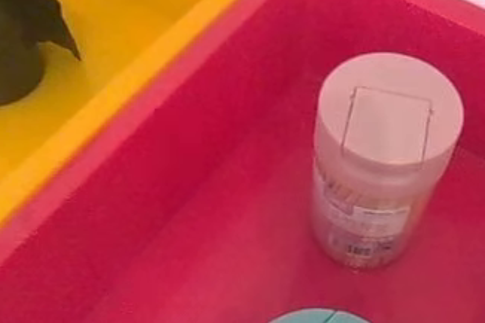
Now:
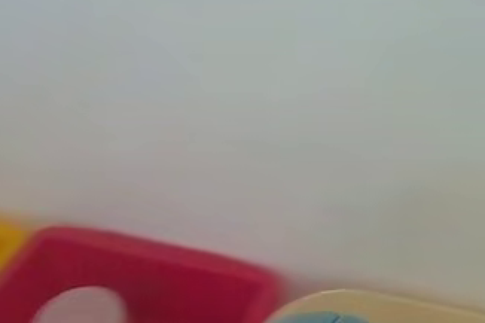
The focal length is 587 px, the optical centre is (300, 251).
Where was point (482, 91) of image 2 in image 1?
out of view
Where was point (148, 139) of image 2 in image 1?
out of view
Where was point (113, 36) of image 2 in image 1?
out of view
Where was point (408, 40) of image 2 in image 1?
out of view
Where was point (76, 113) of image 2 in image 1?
out of view
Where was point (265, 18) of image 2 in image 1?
out of view
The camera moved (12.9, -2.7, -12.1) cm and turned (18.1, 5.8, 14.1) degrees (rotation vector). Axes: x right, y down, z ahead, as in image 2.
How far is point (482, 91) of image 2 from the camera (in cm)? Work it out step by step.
Match in image 1: out of view, so can't triangulate
Depth by eye ≈ 23.7 cm
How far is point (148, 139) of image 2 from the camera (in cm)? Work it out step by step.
Match in image 1: out of view, so can't triangulate
Depth by eye ≈ 33.0 cm
